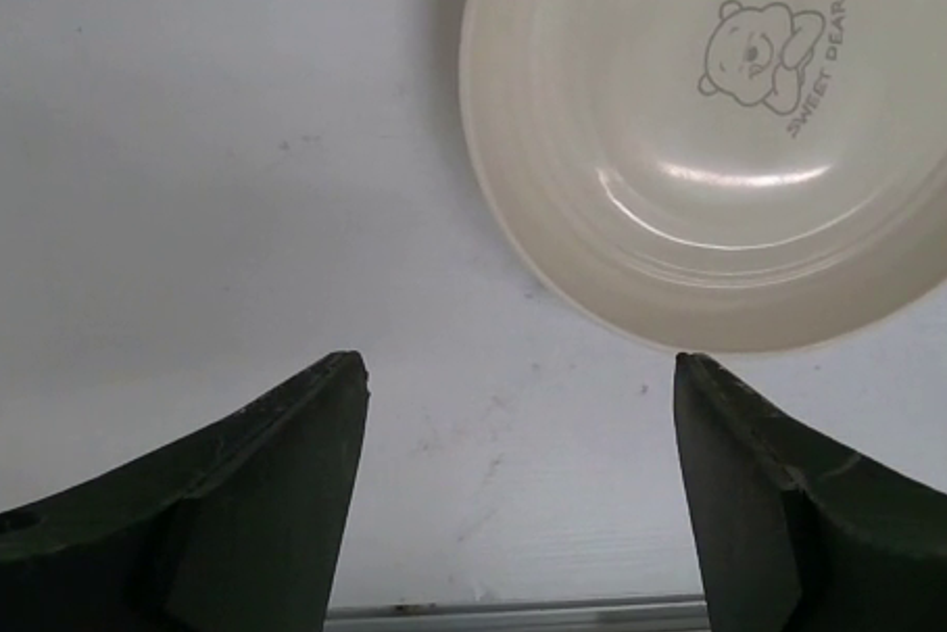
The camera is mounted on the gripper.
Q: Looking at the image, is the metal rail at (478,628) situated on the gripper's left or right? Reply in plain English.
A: Left.
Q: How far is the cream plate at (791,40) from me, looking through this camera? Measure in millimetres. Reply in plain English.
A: Depth: 254 millimetres.
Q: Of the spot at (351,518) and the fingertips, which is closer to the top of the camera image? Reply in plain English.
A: The fingertips are nearer the top of the camera image than the spot at (351,518).
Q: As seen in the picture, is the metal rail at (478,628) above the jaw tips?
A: No.
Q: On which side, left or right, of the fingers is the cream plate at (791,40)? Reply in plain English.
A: Right, judging by the image.
